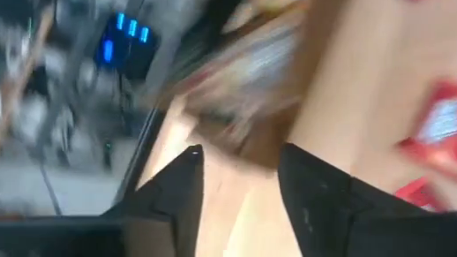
How far forward until the jaws are level with the red strawberry sachet at (447, 145)? (Unit: metres) Leave out the unit.
0.072
left or right of the gripper, the red strawberry sachet at (447, 145)?
right
